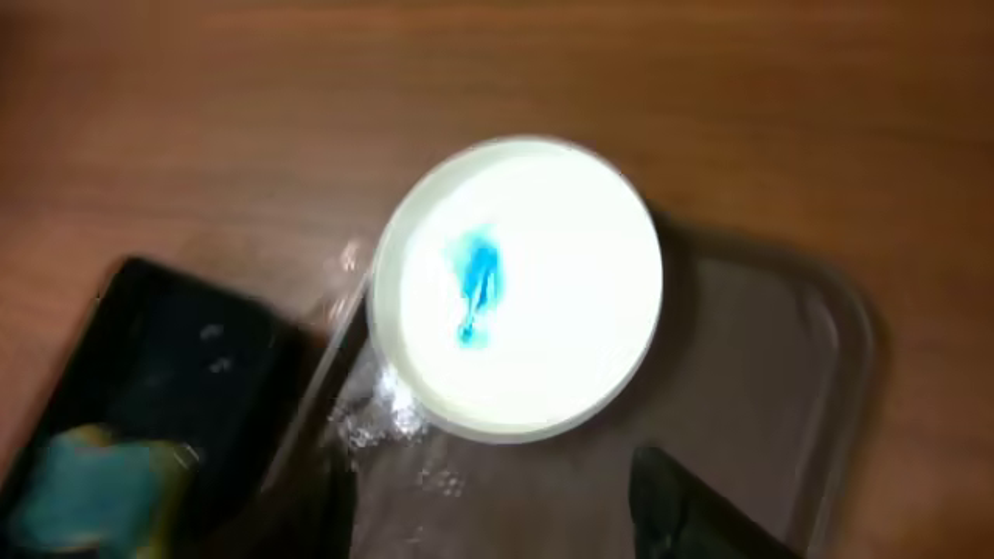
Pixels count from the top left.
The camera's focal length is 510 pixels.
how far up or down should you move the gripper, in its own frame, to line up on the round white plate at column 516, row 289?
down by 7.5 cm
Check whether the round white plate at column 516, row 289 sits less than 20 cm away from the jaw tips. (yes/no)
no
